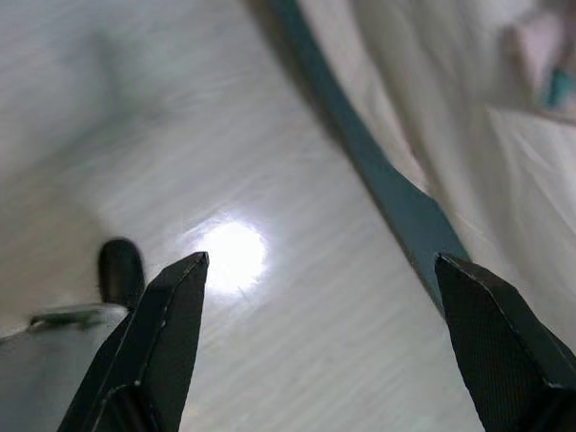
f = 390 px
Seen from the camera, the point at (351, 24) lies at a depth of 0.361 m.
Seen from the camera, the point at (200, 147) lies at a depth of 0.606 m.
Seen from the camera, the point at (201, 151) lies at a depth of 0.607 m.
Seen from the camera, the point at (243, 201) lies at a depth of 0.632 m.
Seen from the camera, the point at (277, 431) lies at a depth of 0.666 m.
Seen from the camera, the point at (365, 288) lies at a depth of 0.712 m.
